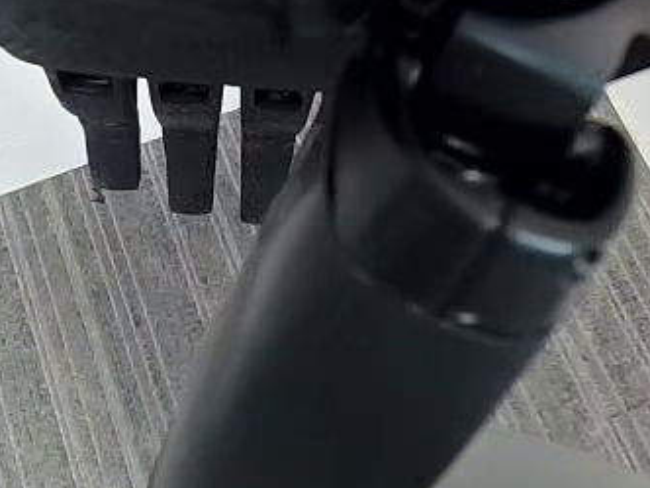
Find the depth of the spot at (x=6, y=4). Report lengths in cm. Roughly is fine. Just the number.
6

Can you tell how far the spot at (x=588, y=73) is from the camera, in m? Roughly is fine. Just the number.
0.05

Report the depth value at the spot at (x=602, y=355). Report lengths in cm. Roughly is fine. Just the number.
60

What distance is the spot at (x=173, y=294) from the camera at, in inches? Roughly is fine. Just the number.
24

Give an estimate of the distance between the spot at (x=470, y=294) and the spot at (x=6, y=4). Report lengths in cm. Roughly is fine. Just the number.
6

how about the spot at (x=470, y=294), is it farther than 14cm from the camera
Nope

